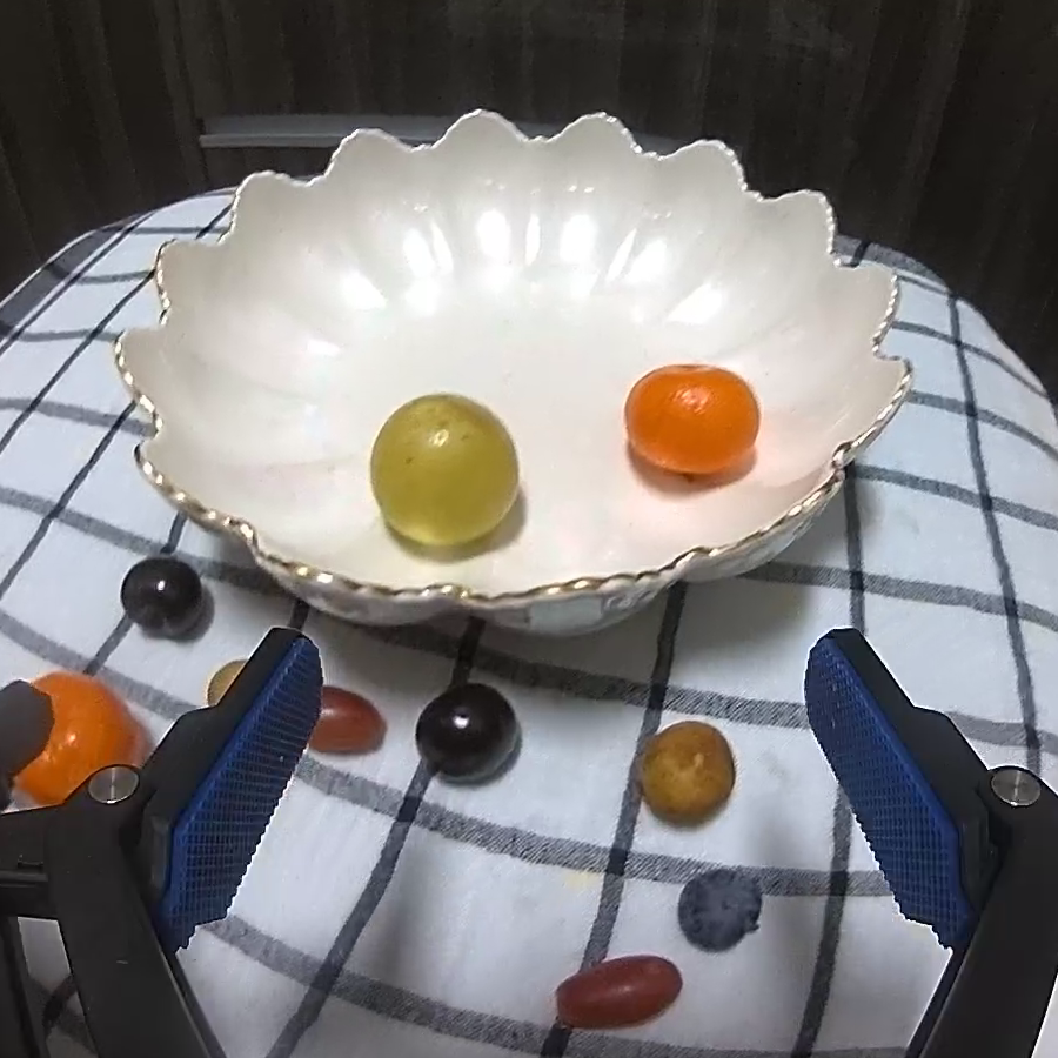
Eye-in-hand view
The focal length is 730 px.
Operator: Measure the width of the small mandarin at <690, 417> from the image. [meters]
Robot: About 0.046 m.
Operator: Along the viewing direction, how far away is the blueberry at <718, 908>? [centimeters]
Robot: Close to 14.7 cm.
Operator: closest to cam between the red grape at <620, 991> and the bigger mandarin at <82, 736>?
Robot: Looks like the red grape.
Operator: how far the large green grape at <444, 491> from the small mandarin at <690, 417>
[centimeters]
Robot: About 8.4 cm apart.
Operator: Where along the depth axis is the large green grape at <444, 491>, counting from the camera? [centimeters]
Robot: Roughly 21.3 cm from the viewpoint.
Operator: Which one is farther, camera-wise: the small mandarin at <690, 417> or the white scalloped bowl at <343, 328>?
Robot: The more distant is the white scalloped bowl.
